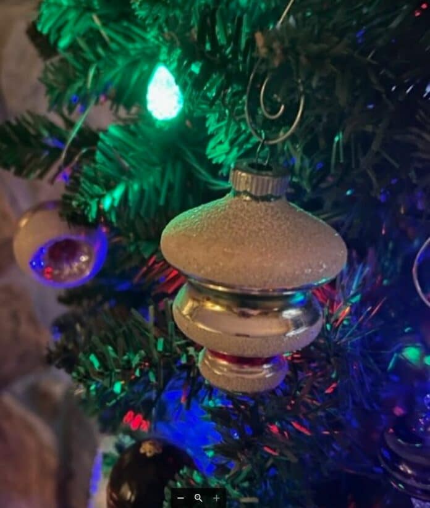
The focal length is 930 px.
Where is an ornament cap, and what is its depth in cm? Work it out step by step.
Position in the image: (257, 180)
Endpoints: (230, 173), (287, 187)
Size in pixels = √((287 − 230)² + (187 − 173)²) = 59 px
Actual size ≈ 1.8 cm
Distance = focal length × actual size ÷ size in pixels = 930 × 1.8 ÷ 59 = 28.4 cm
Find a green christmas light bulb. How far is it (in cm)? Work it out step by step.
Position in the image: (164, 94)
Endpoints: (159, 64), (167, 119)
Size in pixels = √((167 − 159)² + (119 − 64)²) = 56 px
Actual size ≈ 2.4 cm
Distance = focal length × actual size ÷ size in pixels = 930 × 2.4 ÷ 56 = 39.9 cm
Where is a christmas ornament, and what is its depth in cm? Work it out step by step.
Position in the image: (250, 278)
Endpoints: (241, 391), (257, 165)
Size in pixels = √((257 − 241)² + (391 − 165)²) = 227 px
Actual size ≈ 6.9 cm
Distance = focal length × actual size ÷ size in pixels = 930 × 6.9 ÷ 227 = 28.3 cm
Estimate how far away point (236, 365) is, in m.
0.299
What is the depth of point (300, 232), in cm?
28.2
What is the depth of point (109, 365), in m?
0.357
